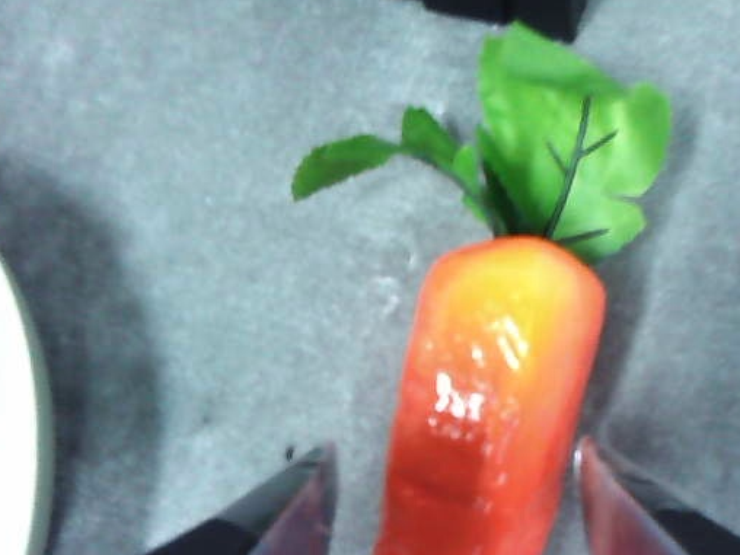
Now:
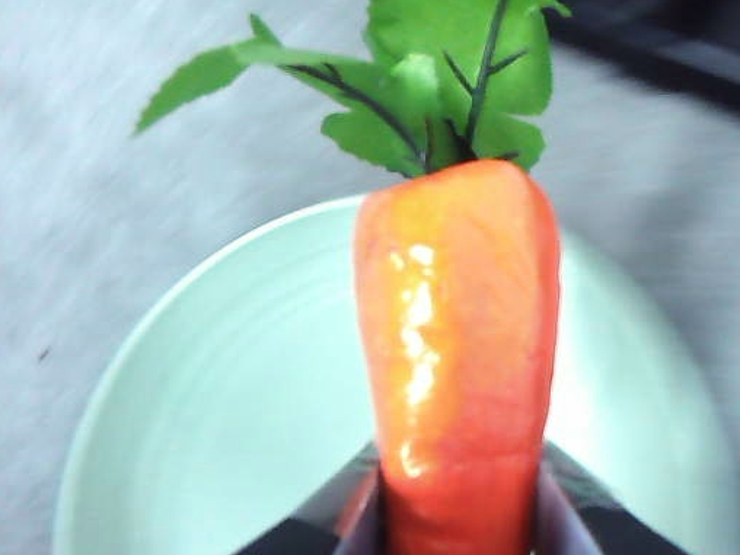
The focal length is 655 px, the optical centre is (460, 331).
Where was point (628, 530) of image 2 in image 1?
on the gripper
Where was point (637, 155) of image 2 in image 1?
[39, 30]
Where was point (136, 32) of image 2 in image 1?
out of view
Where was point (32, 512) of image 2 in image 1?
out of view
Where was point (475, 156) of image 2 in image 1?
moved
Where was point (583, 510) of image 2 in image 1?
on the gripper
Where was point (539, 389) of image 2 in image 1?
moved
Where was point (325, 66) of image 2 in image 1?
moved
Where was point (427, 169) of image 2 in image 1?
moved
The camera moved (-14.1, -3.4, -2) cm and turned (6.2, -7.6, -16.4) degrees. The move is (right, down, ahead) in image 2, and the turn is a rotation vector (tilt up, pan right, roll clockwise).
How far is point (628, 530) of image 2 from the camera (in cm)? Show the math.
Same point in image 1: it moves with the camera, so can't triangulate
Depth by eye ≈ 10.8 cm
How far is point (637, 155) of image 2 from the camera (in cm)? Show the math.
Same point in image 1: (39, 30)
Lens distortion: small
Corrected for the turn = (39, 30) rotated by (-6.2, 7.6, 16.4) degrees = (247, 45)
Parallax in x = 247 − 637 = -390 px
Pixels from centre = 247 − 460 = -213 px
Depth = (focal length × move right − pixels from centre × move ahead) ÷ parallax = (655 × (-14.1) − (-213) × (-2)) ÷ (-390) = (-9235.5 − 426) ÷ (-390) = -9661.5 ÷ (-390) = 24.8 cm
